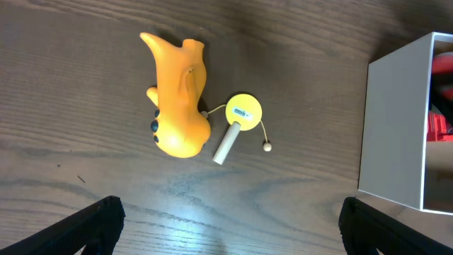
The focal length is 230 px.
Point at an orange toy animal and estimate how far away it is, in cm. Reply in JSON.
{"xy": [180, 126], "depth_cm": 25.2}
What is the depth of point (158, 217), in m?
0.307
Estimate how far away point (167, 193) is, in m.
0.310
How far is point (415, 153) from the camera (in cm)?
23.0
